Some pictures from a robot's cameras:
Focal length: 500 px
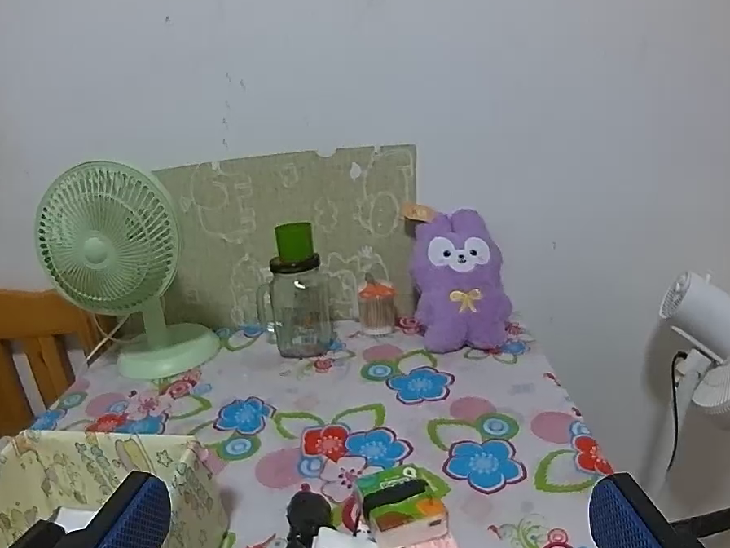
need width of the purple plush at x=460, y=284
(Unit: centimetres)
13.0
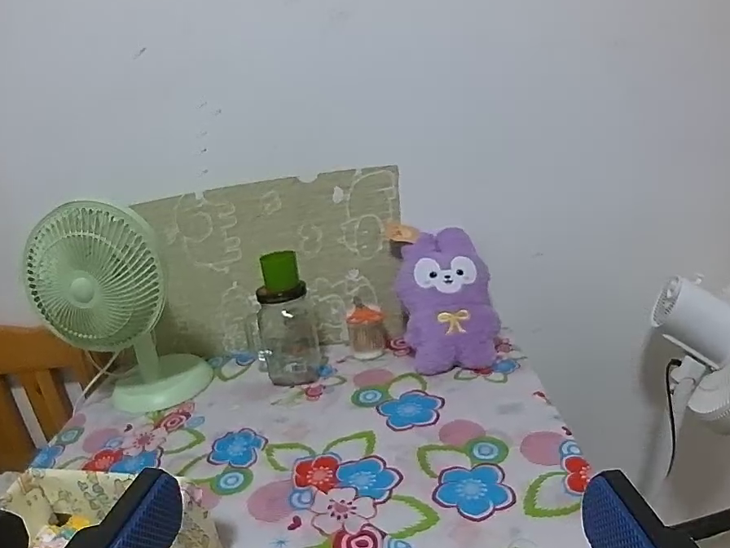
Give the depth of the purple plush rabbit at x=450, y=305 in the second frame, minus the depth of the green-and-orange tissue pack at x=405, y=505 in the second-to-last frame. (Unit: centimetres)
33.9
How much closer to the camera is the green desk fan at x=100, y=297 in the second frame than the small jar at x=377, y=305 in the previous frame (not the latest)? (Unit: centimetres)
17.7
